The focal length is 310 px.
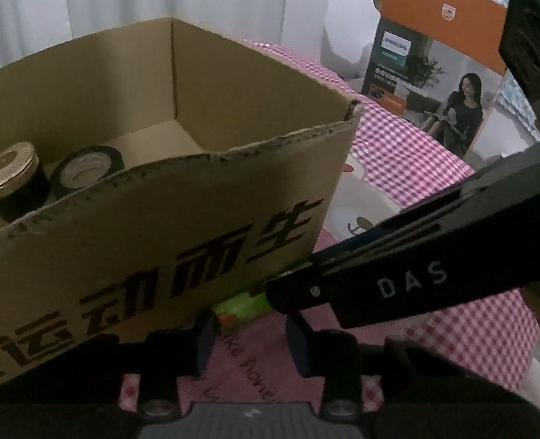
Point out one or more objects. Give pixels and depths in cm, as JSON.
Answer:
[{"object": "orange printed carton", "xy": [435, 53], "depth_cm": 75.7}]

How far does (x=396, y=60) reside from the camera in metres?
0.87

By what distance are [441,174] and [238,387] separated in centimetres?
28.1

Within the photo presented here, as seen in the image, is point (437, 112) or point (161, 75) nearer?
point (161, 75)

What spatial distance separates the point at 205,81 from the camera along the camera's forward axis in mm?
221

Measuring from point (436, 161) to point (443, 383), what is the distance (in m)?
0.30

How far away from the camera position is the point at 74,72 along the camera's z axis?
0.686ft

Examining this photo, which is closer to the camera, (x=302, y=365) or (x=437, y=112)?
(x=302, y=365)

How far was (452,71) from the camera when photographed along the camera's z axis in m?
0.75

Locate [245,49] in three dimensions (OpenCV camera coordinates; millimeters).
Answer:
(-13, -101, 163)

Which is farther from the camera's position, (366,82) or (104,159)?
(366,82)

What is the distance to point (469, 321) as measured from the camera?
17.5 cm

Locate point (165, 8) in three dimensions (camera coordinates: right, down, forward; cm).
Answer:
(-39.4, -85.1, 97.4)

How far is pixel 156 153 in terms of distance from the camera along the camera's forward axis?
26.2 cm

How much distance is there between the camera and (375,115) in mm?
351

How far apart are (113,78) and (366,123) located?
0.27 metres

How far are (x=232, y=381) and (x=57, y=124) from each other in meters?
0.26

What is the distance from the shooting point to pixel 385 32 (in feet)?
2.74
